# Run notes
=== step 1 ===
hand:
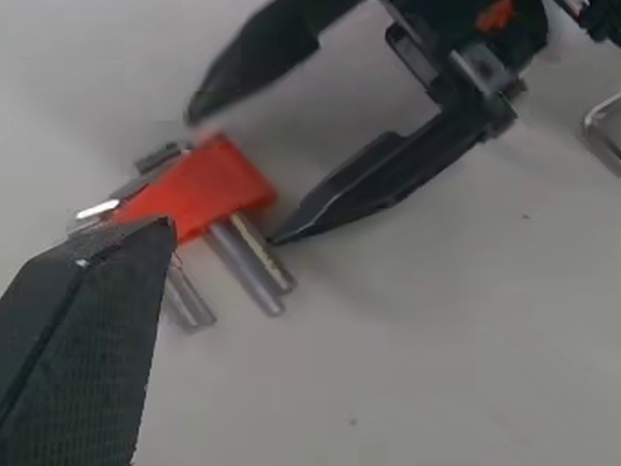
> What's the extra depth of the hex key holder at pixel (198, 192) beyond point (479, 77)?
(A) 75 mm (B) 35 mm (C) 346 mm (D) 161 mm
(B)
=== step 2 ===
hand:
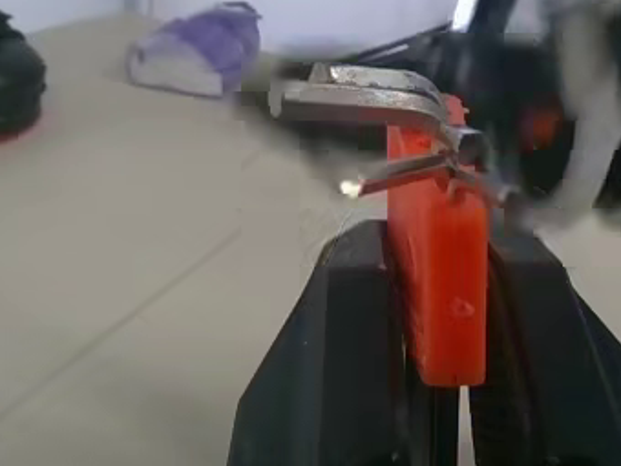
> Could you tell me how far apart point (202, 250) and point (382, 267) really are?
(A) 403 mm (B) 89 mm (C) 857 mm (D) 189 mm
(A)
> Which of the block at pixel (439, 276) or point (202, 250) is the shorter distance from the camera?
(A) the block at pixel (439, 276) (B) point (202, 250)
(A)
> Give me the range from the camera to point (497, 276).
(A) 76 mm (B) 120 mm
(A)
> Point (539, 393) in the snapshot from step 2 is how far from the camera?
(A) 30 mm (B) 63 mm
(B)
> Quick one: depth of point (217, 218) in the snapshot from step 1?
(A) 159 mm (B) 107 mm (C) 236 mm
(C)
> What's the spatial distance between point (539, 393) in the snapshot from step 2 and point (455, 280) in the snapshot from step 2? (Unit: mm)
13 mm
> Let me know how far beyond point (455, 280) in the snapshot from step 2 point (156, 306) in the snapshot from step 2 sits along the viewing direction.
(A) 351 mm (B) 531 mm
(A)
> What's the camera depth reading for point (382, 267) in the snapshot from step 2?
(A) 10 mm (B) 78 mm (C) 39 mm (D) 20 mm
(B)
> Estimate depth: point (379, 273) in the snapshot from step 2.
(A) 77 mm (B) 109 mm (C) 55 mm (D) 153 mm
(A)
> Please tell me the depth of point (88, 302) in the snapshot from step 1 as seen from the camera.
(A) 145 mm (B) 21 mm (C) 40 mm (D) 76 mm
(D)
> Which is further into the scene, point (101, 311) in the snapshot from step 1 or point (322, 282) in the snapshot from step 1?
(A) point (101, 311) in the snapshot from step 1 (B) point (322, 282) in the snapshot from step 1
(B)
